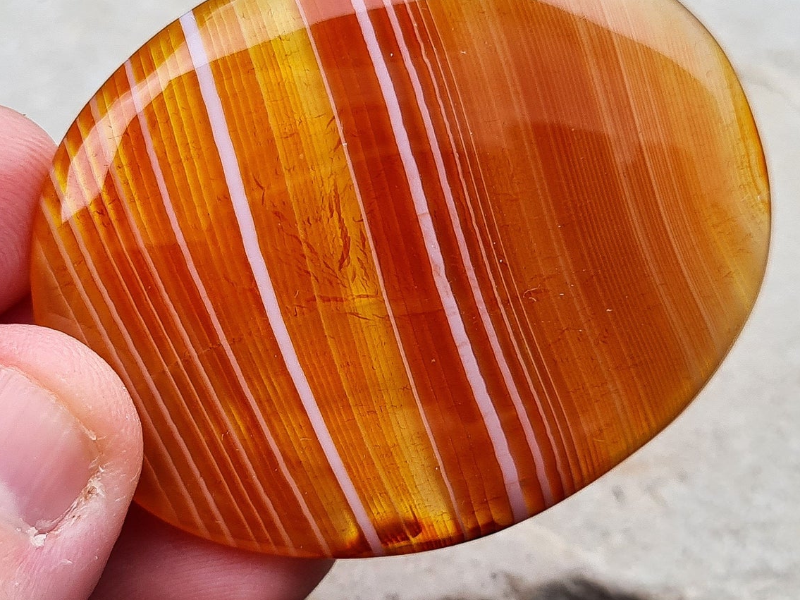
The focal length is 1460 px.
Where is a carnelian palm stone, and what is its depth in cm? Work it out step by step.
Pixel: (404, 237)
Endpoints: (89, 345), (751, 120)
Span in the image = sqrt((751 - 89)**2 + (345 - 120)**2) = 699 px
Actual span ~ 5.7 cm
Depth = focal length * actual span / span in the image = 1460 * 5.7 / 699 = 11.9 cm
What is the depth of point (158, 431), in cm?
12.2
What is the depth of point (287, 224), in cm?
11.7
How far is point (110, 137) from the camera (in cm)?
12.0
